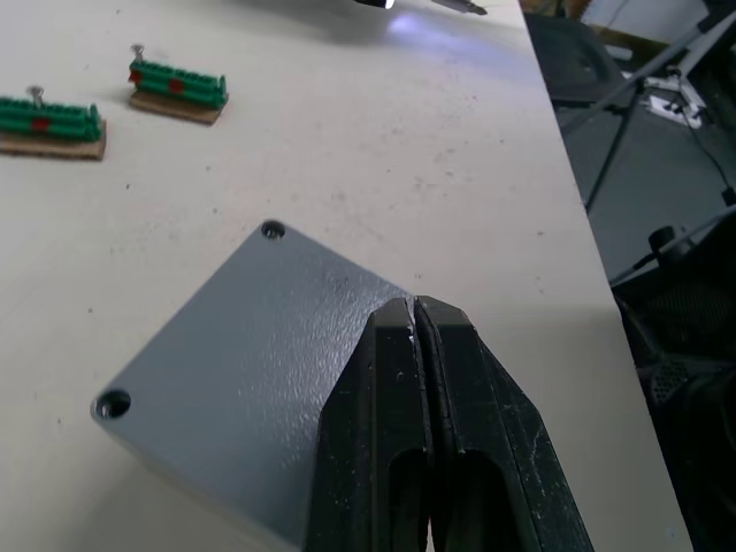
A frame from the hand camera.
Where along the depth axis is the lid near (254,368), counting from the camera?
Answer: Around 0.111 metres.
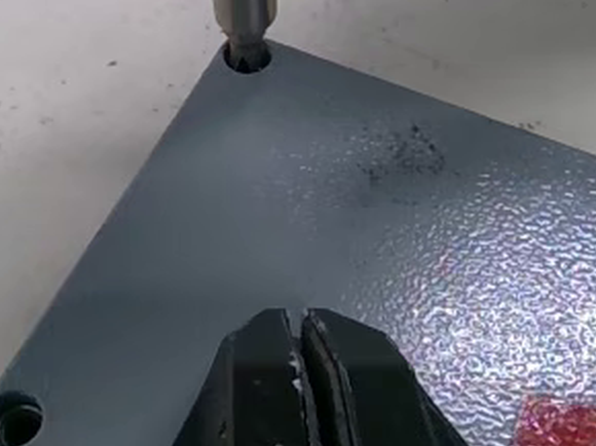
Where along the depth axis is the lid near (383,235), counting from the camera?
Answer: Around 0.117 metres.
